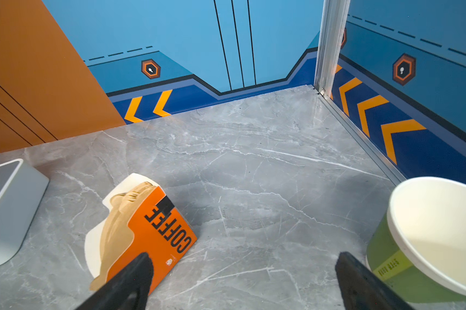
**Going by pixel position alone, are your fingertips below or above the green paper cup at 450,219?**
Below

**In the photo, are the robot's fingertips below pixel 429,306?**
No

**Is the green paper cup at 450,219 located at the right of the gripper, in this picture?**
Yes

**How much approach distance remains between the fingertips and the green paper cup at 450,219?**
4.5 cm

